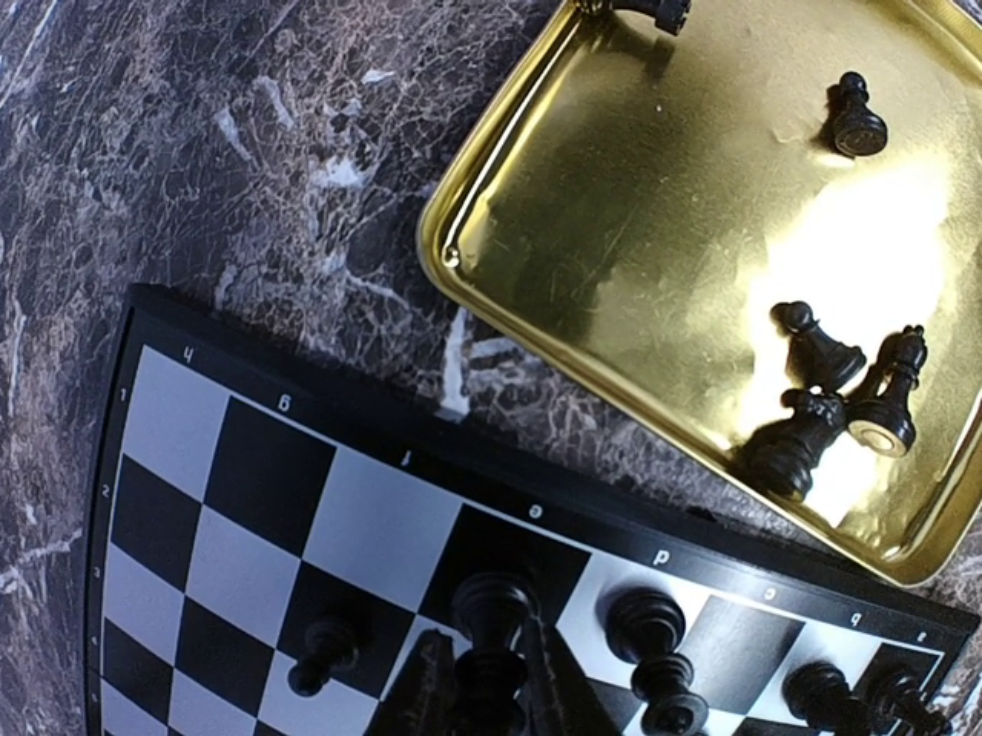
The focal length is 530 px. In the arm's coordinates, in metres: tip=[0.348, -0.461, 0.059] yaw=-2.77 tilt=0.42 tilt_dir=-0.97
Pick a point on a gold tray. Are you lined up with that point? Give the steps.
Gold tray: at (642, 192)
Going straight down, the gripper lands at: (490, 648)
Offset right in the picture ~ 0.037 m
Offset up in the picture ~ 0.097 m
Picture right, in the arm's axes = (cos(yaw), sin(yaw)) = (cos(-2.77), sin(-2.77)) = (-0.932, -0.363)
Picture up, in the arm's axes = (-sin(yaw), cos(yaw)) = (0.363, -0.932)
Move = offset right * picture right + offset up * picture up = 0.037 * (-0.932, -0.363) + 0.097 * (0.363, -0.932) = (0.001, -0.104) m
New position = tip + move = (0.348, -0.461) + (0.001, -0.104) = (0.349, -0.565) m
Distance to move = sqrt(0.001**2 + (-0.104)**2) = 0.104 m
Lined up (within 0.02 m)? 0.104 >= 0.02, so no
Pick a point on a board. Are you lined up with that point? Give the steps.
Board: at (270, 494)
Going straight down, the gripper lands at: (490, 648)
Offset right in the picture ~ -0.057 m
Offset up in the picture ~ 0.024 m
Picture right, in the arm's axes = (cos(yaw), sin(yaw)) = (cos(-2.77), sin(-2.77)) = (-0.932, -0.363)
Picture up, in the arm's axes = (-sin(yaw), cos(yaw)) = (0.363, -0.932)
Move = offset right * picture right + offset up * picture up = -0.057 * (-0.932, -0.363) + 0.024 * (0.363, -0.932) = (0.062, -0.002) m
New position = tip + move = (0.348, -0.461) + (0.062, -0.002) = (0.410, -0.463) m
Distance to move = sqrt(0.062**2 + (-0.002)**2) = 0.062 m
Lined up (within 0.02 m)? 0.062 >= 0.02, so no
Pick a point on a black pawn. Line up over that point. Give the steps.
Black pawn: at (820, 359)
Going straight down, the gripper lands at: (490, 648)
Offset right in the picture ~ 0.080 m
Offset up in the picture ~ 0.055 m
Picture right, in the arm's axes = (cos(yaw), sin(yaw)) = (cos(-2.77), sin(-2.77)) = (-0.932, -0.363)
Picture up, in the arm's axes = (-sin(yaw), cos(yaw)) = (0.363, -0.932)
Move = offset right * picture right + offset up * picture up = 0.080 * (-0.932, -0.363) + 0.055 * (0.363, -0.932) = (-0.055, -0.080) m
New position = tip + move = (0.348, -0.461) + (-0.055, -0.080) = (0.293, -0.541) m
Distance to move = sqrt((-0.055)**2 + (-0.080)**2) = 0.097 m
Lined up before moving (within 0.02 m)? 0.097 >= 0.02, so no
